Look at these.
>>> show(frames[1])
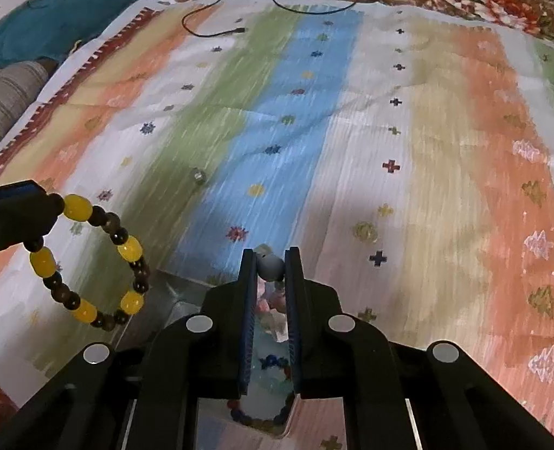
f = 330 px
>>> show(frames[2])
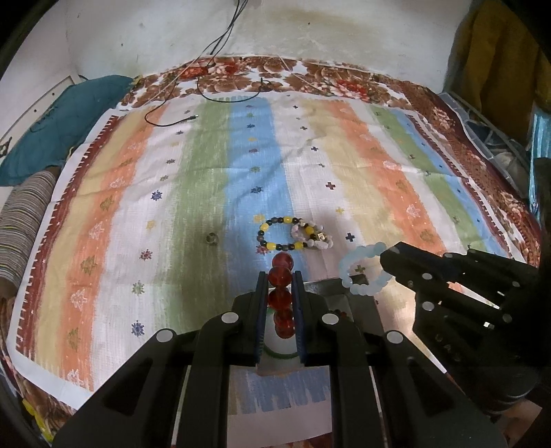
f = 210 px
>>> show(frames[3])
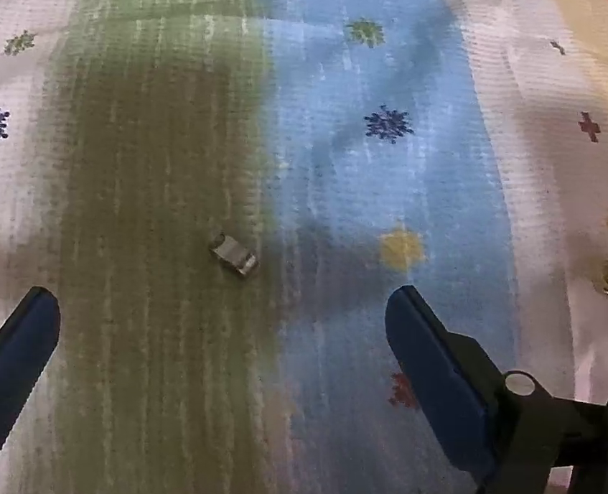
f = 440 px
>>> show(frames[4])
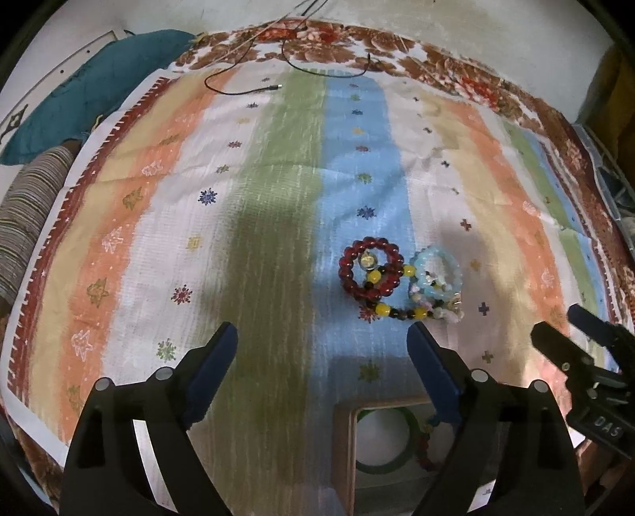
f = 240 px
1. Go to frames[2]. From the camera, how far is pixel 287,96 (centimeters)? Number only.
62.8
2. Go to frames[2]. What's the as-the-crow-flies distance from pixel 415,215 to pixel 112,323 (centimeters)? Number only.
58.1
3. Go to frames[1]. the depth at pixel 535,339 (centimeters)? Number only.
23.2
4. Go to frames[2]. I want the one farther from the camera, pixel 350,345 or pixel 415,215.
pixel 415,215
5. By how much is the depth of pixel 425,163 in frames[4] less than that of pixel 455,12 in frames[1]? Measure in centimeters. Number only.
22.7
